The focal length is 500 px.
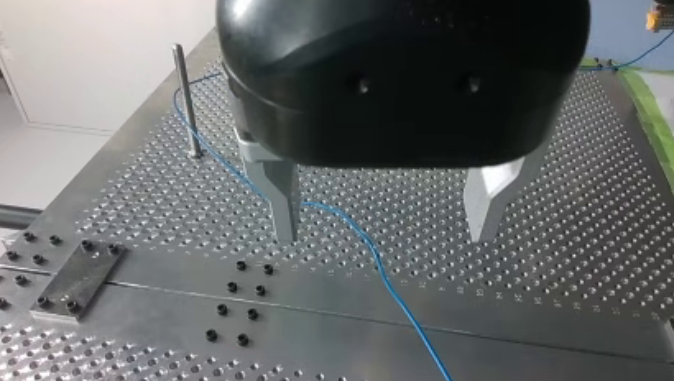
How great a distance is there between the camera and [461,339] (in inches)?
18.84

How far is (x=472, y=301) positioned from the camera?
1.692 feet

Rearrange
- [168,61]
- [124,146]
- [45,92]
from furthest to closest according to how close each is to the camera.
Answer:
[45,92]
[168,61]
[124,146]

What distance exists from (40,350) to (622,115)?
2.887 ft

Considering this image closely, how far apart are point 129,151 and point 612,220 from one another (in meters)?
0.65

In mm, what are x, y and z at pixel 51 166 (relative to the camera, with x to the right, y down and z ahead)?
(-994, -82, 1774)

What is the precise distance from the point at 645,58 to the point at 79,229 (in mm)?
1057

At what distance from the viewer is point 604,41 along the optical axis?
1.01 metres

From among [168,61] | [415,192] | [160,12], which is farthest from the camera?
[168,61]

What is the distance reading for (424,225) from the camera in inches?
23.81

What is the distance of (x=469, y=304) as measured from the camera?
1.679 ft

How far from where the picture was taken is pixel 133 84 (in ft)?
5.83

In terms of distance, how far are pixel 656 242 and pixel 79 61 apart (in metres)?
1.78

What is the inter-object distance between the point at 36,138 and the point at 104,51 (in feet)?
1.56

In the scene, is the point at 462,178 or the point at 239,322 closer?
the point at 239,322

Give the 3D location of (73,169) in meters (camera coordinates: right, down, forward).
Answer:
(-0.917, -0.071, 1.768)

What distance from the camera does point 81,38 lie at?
1692 millimetres

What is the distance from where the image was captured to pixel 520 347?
473 mm

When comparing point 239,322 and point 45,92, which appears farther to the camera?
point 45,92

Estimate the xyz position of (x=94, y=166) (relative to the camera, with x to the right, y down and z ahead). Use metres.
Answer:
(-0.321, -0.031, 0.673)

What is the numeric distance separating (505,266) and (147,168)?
47.2 cm

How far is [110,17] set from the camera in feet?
5.34
